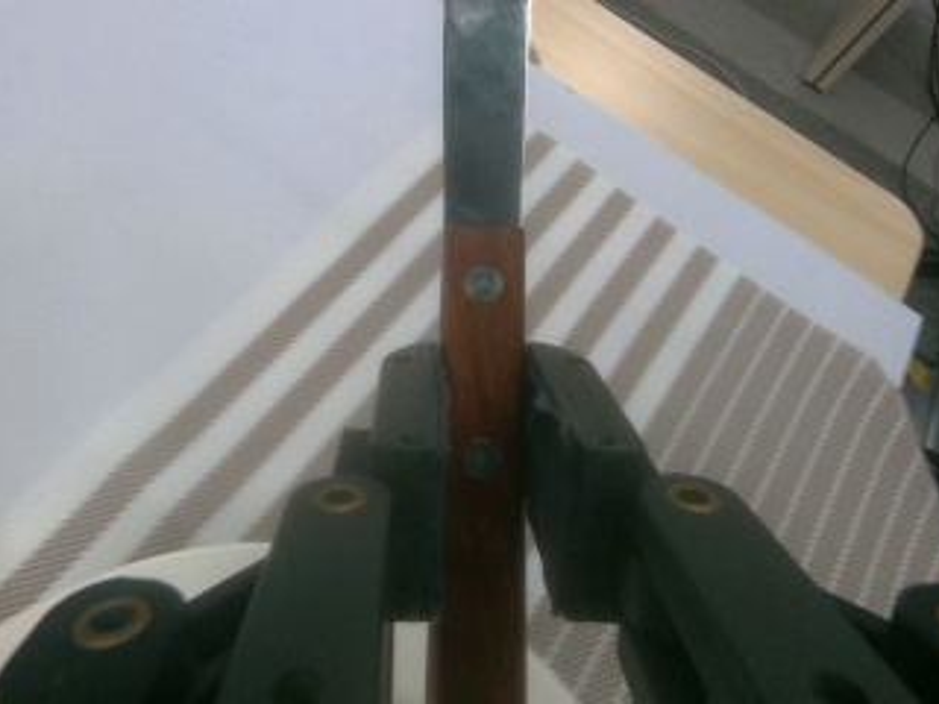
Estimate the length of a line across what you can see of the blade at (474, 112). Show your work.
Real span ≈ 1.1 cm
Opposite edges: (444, 112), (520, 112)
Span in pixels = 520 − 444 = 76 px
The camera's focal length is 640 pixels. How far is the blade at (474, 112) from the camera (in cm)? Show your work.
Distance = focal length × real span ÷ span in pixels = 640 × 1.1 ÷ 76 = 9.3 cm
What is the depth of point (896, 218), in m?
0.362
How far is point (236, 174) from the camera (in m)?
0.266
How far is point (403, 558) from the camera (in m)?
0.072
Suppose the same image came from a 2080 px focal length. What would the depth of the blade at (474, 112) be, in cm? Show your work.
Distance = focal length × real span ÷ span in pixels = 2080 × 1.1 ÷ 76 = 30.1 cm
